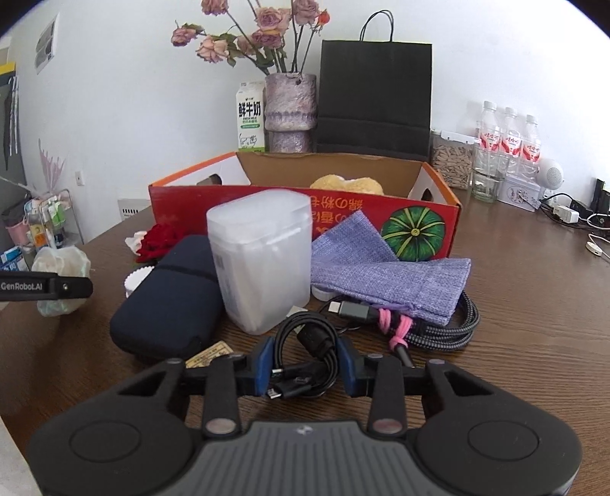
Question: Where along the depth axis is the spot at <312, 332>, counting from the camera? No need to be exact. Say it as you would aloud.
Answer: fourteen centimetres

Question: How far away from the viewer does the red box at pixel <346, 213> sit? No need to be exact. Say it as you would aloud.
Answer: twenty-four centimetres

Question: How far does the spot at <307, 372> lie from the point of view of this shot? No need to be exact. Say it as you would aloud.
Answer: thirteen centimetres

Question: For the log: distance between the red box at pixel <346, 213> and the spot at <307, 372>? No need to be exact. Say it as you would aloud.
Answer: fifteen centimetres

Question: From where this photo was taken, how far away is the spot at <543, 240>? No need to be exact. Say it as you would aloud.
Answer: thirty-five centimetres

